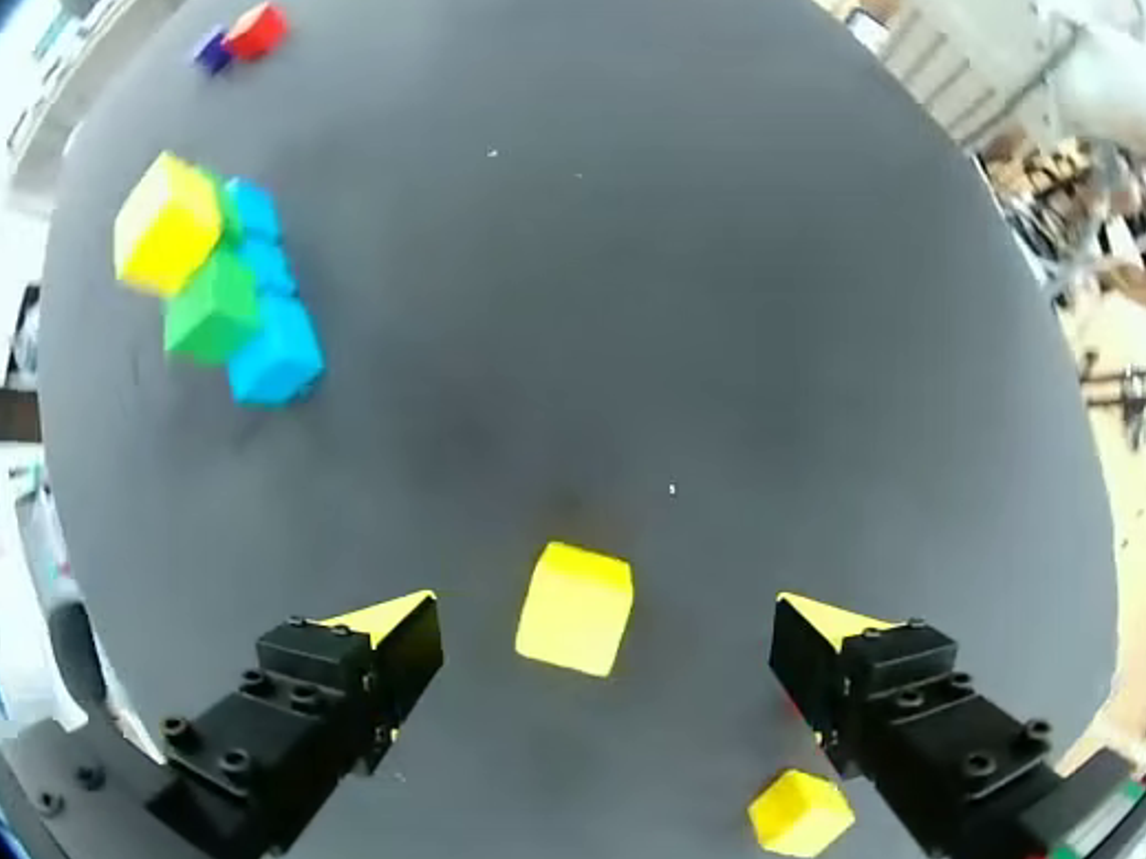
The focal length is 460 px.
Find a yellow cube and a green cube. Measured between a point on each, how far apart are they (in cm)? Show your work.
Yellow cube: pixel (574, 617), depth ≈ 13.0 cm
Green cube: pixel (212, 320), depth ≈ 11.0 cm
Difference in the image plane ≈ 15.2 cm
Depth difference = 13.0 - 11.0 = 2.0 cm
Distance = √(difference in the image plane² + depth difference²) = √(15.2² + 2.0²) = 15.3 cm
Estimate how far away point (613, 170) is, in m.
0.164
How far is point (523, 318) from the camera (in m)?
0.163
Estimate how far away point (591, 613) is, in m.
0.130
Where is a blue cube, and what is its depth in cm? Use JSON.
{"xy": [276, 366], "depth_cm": 13.9}
